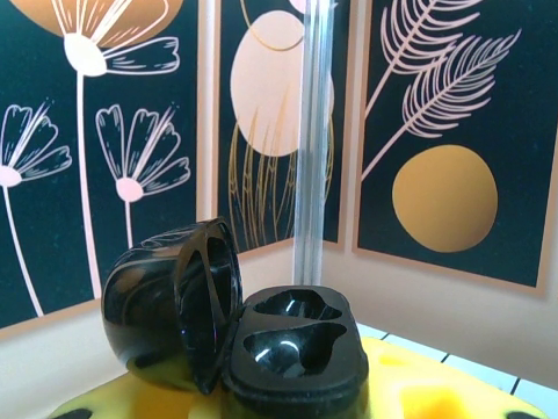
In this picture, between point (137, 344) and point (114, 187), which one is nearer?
point (137, 344)

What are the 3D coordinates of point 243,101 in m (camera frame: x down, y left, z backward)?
(-0.175, 0.058, -0.741)

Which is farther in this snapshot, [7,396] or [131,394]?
[7,396]

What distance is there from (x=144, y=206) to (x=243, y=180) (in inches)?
7.68

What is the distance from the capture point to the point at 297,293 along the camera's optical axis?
0.10 meters

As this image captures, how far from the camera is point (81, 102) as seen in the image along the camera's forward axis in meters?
0.53

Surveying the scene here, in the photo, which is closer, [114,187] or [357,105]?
[114,187]

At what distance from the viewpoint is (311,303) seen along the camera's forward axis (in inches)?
3.66

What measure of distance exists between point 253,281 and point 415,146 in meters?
0.37

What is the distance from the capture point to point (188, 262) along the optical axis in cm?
7.2

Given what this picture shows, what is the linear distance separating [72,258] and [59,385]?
157mm

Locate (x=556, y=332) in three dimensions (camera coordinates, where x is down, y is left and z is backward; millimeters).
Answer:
(183, -413, -672)

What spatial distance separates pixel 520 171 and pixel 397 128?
21.1cm

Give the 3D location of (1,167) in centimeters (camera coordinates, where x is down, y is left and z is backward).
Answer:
(-4.4, 28.8, -48.0)

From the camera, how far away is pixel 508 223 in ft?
2.28

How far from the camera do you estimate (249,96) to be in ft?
2.46

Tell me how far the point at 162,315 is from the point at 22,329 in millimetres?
548

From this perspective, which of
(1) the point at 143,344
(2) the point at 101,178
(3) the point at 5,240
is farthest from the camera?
(2) the point at 101,178

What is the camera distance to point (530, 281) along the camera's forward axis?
686 millimetres

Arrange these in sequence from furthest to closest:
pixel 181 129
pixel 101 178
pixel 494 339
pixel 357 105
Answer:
pixel 357 105, pixel 494 339, pixel 181 129, pixel 101 178

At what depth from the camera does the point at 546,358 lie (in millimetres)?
682

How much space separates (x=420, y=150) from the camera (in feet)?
2.52

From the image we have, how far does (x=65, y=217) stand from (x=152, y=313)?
0.53 meters
